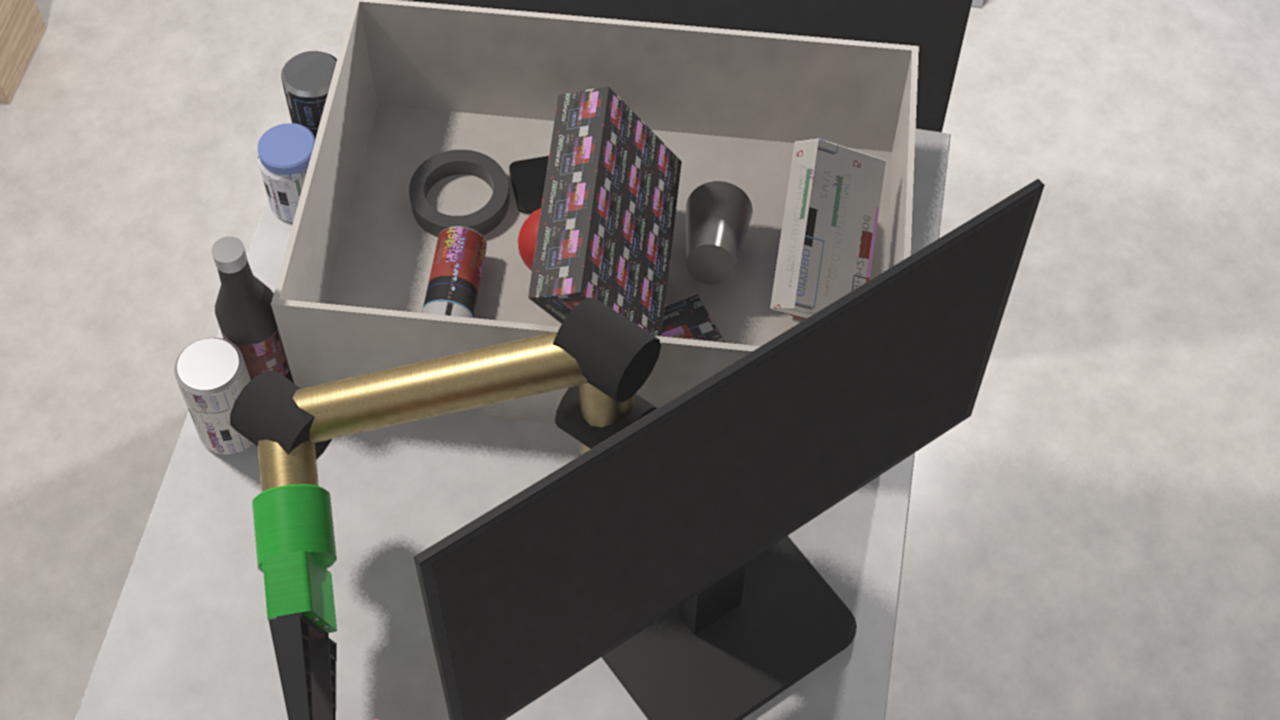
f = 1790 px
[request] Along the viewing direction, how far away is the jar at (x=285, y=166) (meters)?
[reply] 1.87
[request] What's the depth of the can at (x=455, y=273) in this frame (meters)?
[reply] 1.85
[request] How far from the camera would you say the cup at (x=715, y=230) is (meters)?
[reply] 1.84
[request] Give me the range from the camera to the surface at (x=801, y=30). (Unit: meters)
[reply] 2.28
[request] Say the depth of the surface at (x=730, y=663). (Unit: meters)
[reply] 1.67
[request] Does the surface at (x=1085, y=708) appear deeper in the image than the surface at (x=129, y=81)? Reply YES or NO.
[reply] NO.
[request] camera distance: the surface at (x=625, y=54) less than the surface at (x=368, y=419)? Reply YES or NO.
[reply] NO.
